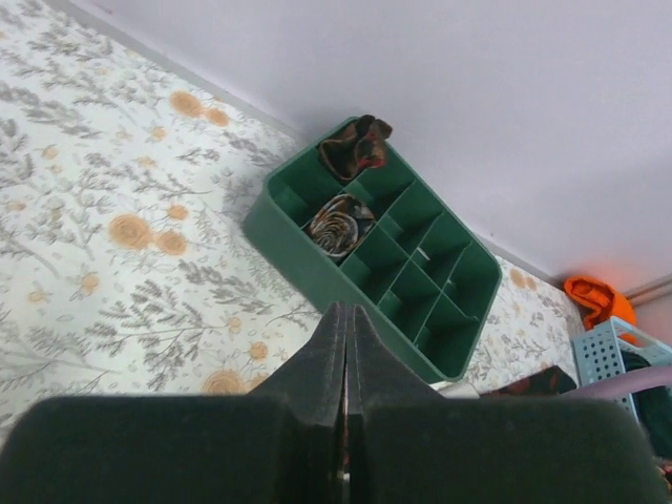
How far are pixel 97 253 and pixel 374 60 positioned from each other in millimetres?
388

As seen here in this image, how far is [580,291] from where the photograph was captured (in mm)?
862

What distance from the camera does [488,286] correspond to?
0.614m

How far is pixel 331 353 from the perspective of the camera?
10.1 cm

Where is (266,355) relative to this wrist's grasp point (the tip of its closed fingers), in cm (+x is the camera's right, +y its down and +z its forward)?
(-7.6, 8.7, 32.2)

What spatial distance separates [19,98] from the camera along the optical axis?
0.458 meters

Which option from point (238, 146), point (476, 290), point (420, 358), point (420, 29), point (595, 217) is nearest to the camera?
point (420, 358)

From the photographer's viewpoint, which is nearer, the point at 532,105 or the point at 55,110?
the point at 55,110

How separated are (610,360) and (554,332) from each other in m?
0.098

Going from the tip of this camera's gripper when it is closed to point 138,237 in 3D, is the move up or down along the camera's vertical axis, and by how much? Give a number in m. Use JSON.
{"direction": "up", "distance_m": 0.034}

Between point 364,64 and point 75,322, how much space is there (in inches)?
17.13

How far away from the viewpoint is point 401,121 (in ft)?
2.089

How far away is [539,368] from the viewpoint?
71.5cm

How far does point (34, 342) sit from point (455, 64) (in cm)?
53.1

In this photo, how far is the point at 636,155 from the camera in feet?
2.070

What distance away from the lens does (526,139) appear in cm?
63.3

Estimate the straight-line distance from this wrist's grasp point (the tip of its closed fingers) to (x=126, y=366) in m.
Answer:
0.319

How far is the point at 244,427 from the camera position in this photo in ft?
0.107

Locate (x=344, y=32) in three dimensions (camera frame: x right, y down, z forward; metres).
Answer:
(0.011, -0.263, 0.541)

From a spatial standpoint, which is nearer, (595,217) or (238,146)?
(238,146)

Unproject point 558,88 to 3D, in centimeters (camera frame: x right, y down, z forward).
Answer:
(28.4, -20.8, 56.2)

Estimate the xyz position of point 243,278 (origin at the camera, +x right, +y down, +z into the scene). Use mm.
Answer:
(-101, 29, 499)

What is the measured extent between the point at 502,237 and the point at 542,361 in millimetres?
231

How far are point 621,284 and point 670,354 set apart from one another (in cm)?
15.8

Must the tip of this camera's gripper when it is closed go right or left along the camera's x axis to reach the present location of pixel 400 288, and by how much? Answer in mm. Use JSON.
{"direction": "right", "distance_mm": 80}

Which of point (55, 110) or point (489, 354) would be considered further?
point (489, 354)

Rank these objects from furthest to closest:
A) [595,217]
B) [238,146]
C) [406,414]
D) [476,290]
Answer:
1. [595,217]
2. [476,290]
3. [238,146]
4. [406,414]
